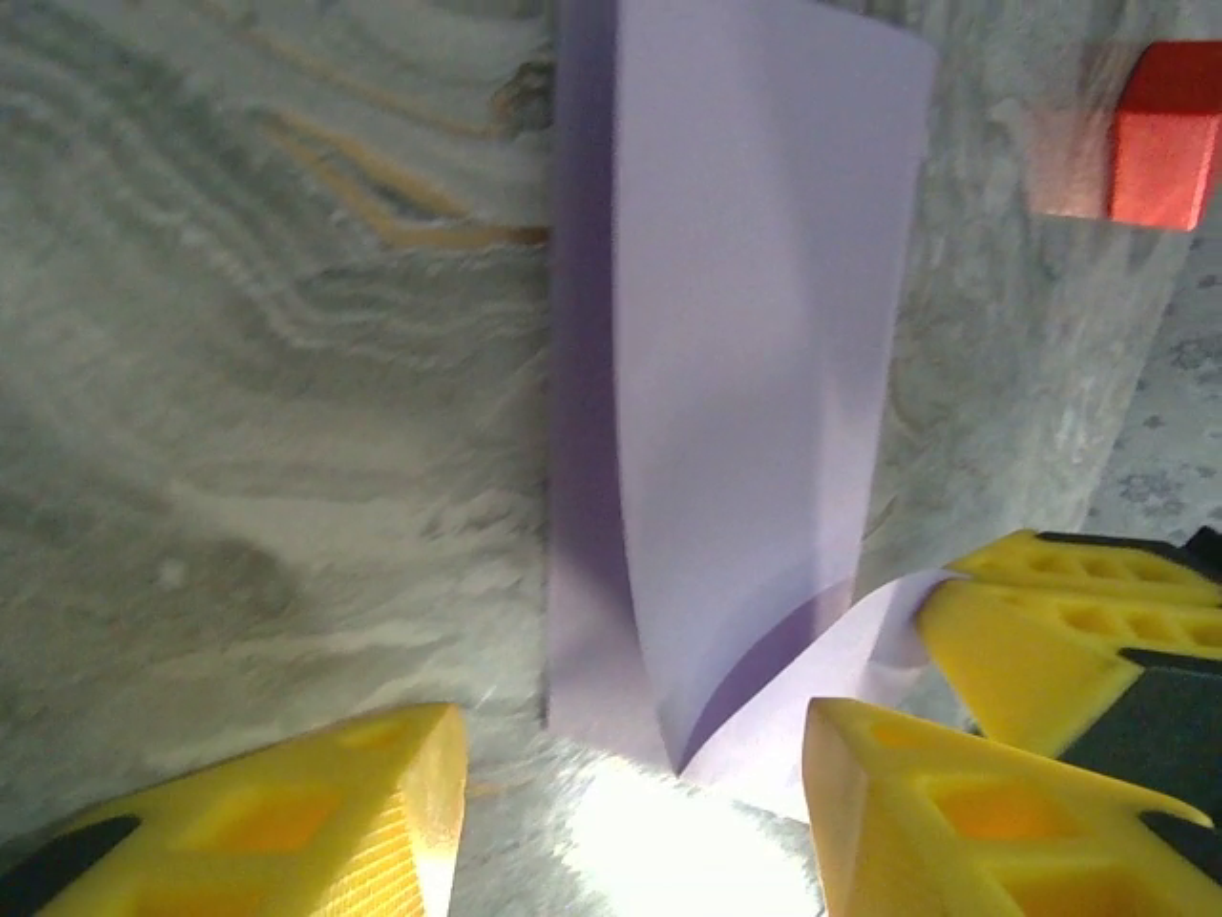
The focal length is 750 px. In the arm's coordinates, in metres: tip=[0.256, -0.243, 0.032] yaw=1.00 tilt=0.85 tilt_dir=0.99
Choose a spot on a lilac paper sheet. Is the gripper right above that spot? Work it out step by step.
Lilac paper sheet: pixel (766, 125)
Going straight down, the gripper lands at: (515, 662)
Error right in the picture: about 0.050 m
Error up in the picture: about 0.068 m
Picture right, in the arm's axes = (cos(yaw), sin(yaw)) = (cos(1.00), sin(1.00)) = (0.540, 0.841)
Picture up, in the arm's axes = (-sin(yaw), cos(yaw)) = (-0.841, 0.540)
Move = error right * picture right + error up * picture up = 0.050 * (0.540, 0.841) + 0.068 * (-0.841, 0.540) = (-0.030, 0.079) m
Goal = tip + move = (0.256, -0.243) + (-0.030, 0.079) = (0.226, -0.164) m
Distance to move = sqrt((-0.030)^2 + 0.079^2) = 0.085 m
Lined up (within 0.02 m)? 0.085 >= 0.02, so no
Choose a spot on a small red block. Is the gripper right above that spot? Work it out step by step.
Small red block: pixel (1169, 113)
Going straight down, the gripper lands at: (515, 662)
Error right in the picture: about 0.268 m
Error up in the picture: about 0.065 m
Picture right, in the arm's axes = (cos(yaw), sin(yaw)) = (cos(1.00), sin(1.00)) = (0.540, 0.841)
Picture up, in the arm's axes = (-sin(yaw), cos(yaw)) = (-0.841, 0.540)
Move = error right * picture right + error up * picture up = 0.268 * (0.540, 0.841) + 0.065 * (-0.841, 0.540) = (0.090, 0.260) m
Goal = tip + move = (0.256, -0.243) + (0.090, 0.260) = (0.346, 0.017) m
Distance to move = sqrt(0.090^2 + 0.260^2) = 0.275 m
Lined up (within 0.02 m)? 0.275 >= 0.02, so no
